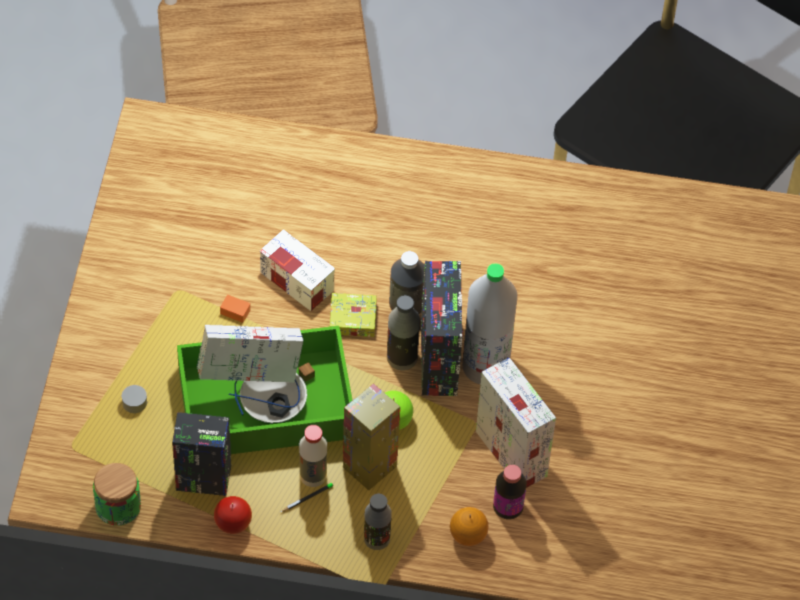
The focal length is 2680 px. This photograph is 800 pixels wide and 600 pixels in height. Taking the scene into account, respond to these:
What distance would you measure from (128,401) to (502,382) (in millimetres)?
696

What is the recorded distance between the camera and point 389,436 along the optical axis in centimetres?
473.2

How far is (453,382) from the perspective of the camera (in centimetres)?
490.3

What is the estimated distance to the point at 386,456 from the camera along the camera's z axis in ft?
15.689

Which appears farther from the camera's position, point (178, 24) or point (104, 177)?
point (178, 24)

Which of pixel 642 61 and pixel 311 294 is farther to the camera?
pixel 642 61

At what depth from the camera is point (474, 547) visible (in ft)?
15.638

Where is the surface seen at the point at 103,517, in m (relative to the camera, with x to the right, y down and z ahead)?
(-0.526, 0.386, 4.753)

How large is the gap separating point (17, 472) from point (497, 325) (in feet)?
4.420

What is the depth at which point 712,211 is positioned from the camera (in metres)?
5.195

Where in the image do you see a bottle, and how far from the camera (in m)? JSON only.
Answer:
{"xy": [377, 523], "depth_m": 4.678}

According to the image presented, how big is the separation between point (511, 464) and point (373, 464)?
253mm

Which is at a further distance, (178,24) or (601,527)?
(178,24)

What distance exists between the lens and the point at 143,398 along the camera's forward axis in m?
4.889

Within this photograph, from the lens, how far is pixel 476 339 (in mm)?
4844

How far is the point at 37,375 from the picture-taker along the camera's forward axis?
19.012ft

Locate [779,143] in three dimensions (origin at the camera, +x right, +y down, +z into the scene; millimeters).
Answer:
(797, -329, 5627)

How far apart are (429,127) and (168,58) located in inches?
29.87
